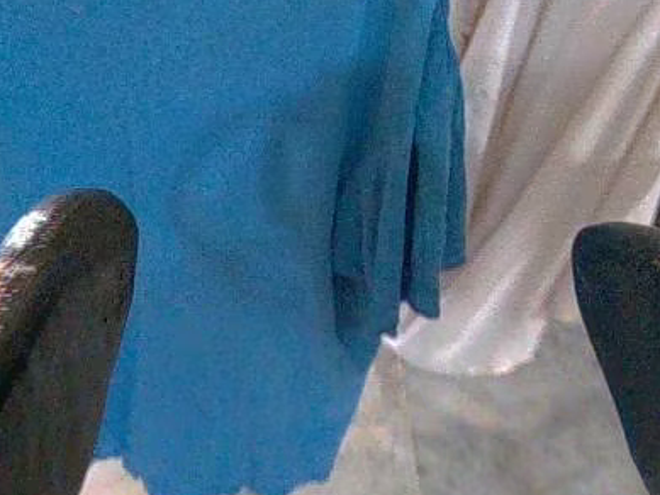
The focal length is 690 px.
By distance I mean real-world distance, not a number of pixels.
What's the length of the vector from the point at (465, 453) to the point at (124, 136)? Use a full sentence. Measured in 3D, the distance from the point at (465, 453) to the point at (124, 136) is 65.5 centimeters.
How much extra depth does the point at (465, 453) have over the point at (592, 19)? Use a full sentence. The camera's distance to the point at (465, 453) is greater than its distance to the point at (592, 19) by 35.3 centimeters.
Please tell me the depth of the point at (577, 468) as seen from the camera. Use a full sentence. The z-distance from the camera to the point at (577, 468) is 88.0 centimeters.
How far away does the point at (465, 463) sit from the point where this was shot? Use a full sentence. The photo places the point at (465, 463) at a depth of 86.7 centimeters.
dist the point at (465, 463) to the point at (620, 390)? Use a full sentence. Going straight from the point at (465, 463) to the point at (620, 390) covers 82.0 centimeters.
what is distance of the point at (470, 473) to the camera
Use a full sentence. The point at (470, 473) has a depth from the camera of 86.1 centimeters.
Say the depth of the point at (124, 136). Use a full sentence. From where the picture was taken, the point at (124, 136) is about 37.4 centimeters away.
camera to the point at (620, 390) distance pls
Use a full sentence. Relative to the camera, the point at (620, 390) sits at a depth of 9.5 centimeters.
